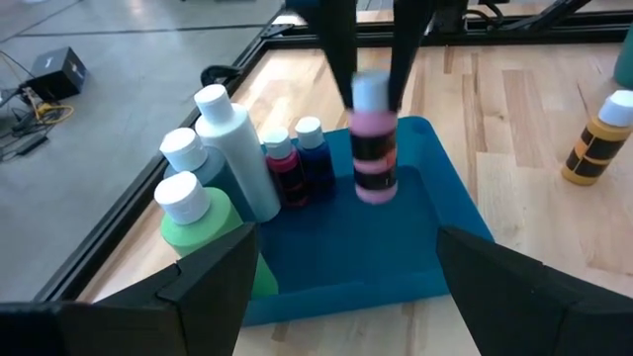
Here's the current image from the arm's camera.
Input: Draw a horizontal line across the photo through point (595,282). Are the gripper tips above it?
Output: Yes.
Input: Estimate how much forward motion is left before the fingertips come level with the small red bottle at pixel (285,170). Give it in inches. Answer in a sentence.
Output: Measured along the approach axis, the fingertips are short of the small red bottle at pixel (285,170) by 8.8 in.
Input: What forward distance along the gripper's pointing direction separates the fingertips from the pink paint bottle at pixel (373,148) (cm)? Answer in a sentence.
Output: Looking down the gripper's axis, the fingertips are behind the pink paint bottle at pixel (373,148) by 12.1 cm.
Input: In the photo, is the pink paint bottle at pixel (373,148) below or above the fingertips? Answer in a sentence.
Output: The pink paint bottle at pixel (373,148) appears above the fingertips in the photo.
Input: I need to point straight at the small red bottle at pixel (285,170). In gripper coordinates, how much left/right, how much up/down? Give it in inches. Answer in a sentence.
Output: To center the small red bottle at pixel (285,170) on the tool axis, the gripper moves 1.8 in to the left and 1.9 in down.
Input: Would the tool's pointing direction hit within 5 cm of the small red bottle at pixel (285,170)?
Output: no
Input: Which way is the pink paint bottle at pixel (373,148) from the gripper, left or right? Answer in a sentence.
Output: Compared with the jaws, the pink paint bottle at pixel (373,148) is off to the right.
